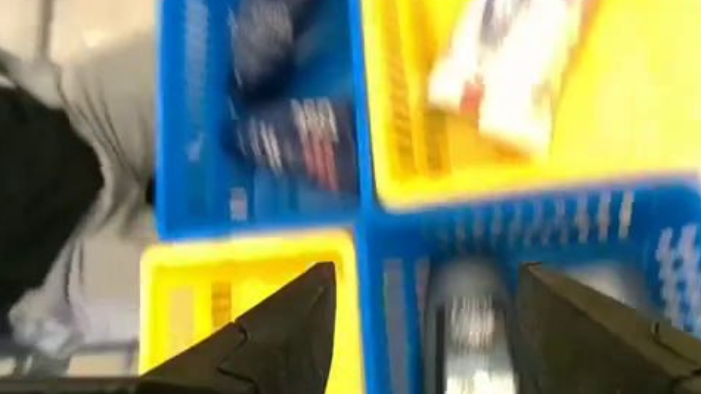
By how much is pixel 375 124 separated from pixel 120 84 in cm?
63.1

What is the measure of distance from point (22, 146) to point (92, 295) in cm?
21.1

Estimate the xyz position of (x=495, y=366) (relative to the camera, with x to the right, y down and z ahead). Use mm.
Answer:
(52, 61, 169)

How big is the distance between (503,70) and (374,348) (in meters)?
0.12

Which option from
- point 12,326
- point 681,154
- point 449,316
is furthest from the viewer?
point 12,326

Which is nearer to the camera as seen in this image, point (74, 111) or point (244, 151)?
point (244, 151)

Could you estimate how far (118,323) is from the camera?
0.67 metres

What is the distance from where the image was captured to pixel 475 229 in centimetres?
18.2

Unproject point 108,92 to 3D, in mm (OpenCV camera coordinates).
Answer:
(-342, -149, 697)

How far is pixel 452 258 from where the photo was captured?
0.659 feet

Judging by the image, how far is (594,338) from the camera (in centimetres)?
7.2

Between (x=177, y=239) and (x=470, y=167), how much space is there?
137mm

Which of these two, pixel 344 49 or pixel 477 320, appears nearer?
pixel 477 320

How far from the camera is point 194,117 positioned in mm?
249

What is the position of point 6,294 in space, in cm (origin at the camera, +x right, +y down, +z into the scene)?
(-45.2, 12.8, 65.2)

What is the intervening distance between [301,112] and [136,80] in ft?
1.91

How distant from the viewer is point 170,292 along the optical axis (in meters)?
0.23

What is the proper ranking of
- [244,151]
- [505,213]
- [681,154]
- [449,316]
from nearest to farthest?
[681,154] → [505,213] → [449,316] → [244,151]

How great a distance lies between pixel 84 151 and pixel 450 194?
664 mm

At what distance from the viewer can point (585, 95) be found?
7.75 inches

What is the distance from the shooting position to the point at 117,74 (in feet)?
2.27

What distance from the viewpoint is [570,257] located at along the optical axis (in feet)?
0.62

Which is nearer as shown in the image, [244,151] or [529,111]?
[529,111]
